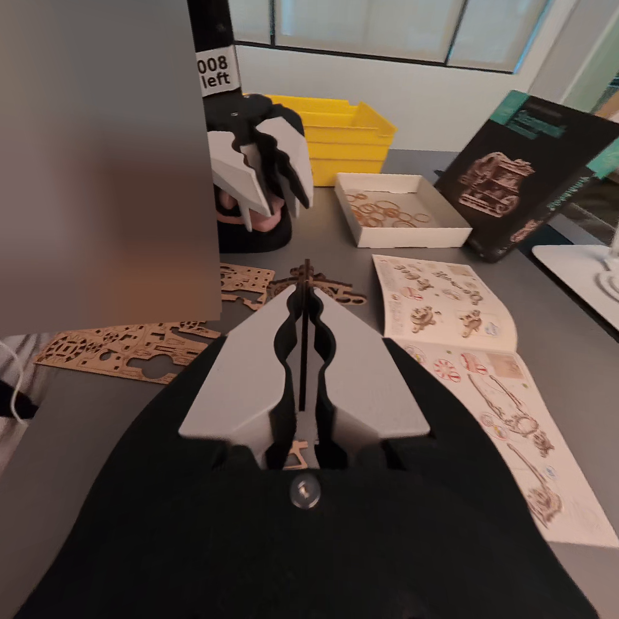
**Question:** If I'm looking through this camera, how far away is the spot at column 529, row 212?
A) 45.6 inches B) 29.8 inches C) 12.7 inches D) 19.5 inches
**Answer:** C) 12.7 inches

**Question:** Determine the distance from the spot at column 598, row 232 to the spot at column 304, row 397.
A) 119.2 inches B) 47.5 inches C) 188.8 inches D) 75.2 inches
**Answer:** A) 119.2 inches

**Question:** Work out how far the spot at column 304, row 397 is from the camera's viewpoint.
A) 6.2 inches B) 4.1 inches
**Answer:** A) 6.2 inches

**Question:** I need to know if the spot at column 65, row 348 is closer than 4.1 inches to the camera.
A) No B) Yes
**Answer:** A) No

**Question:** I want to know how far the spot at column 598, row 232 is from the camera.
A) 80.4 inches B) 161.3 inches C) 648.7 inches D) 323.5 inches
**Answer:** A) 80.4 inches

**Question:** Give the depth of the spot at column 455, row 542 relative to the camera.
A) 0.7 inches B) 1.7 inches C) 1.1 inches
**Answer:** B) 1.7 inches

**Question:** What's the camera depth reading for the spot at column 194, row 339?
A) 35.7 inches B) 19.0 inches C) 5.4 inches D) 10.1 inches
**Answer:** D) 10.1 inches

